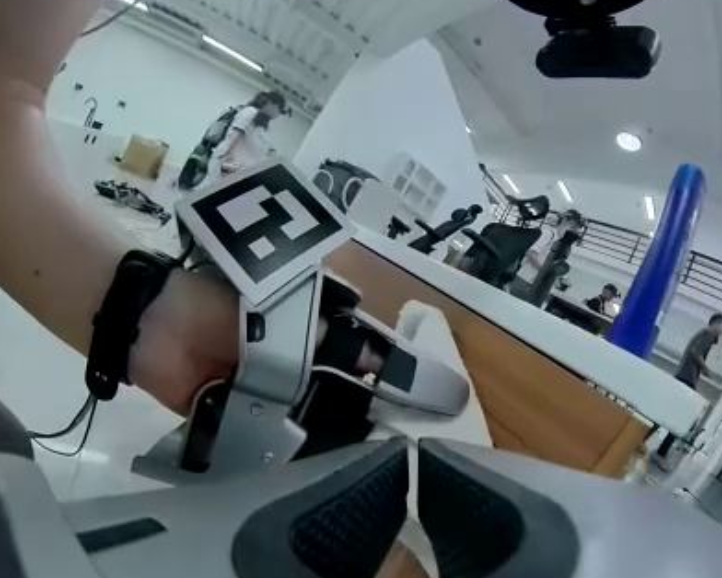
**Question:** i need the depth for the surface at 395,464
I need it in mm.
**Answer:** I'd estimate 90 mm.

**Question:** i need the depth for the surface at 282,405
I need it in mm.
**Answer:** I'd estimate 117 mm.

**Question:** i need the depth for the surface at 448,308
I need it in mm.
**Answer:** I'd estimate 241 mm.

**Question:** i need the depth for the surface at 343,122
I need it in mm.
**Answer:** I'd estimate 3008 mm.

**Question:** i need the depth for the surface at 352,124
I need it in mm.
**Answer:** I'd estimate 3074 mm.

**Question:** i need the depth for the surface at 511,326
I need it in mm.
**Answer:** I'd estimate 185 mm.

